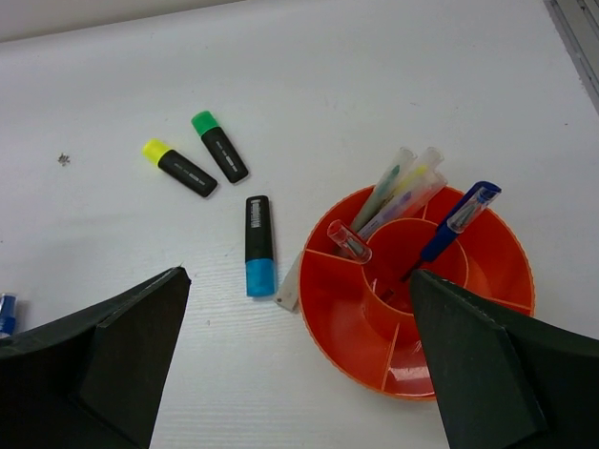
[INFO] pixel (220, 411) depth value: 31 centimetres
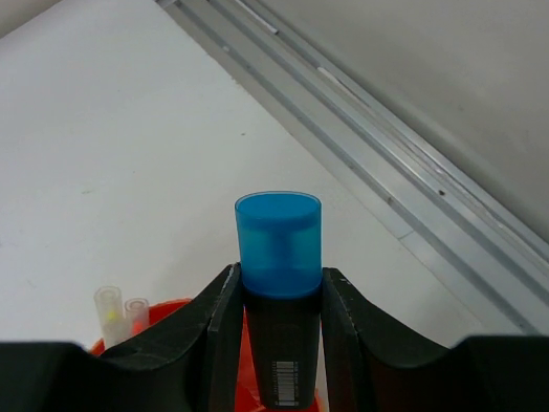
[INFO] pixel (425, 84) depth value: 37 centimetres
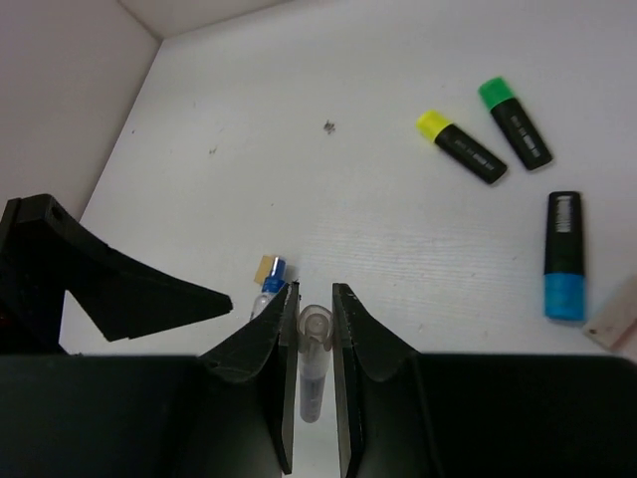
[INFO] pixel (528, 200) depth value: 34 centimetres
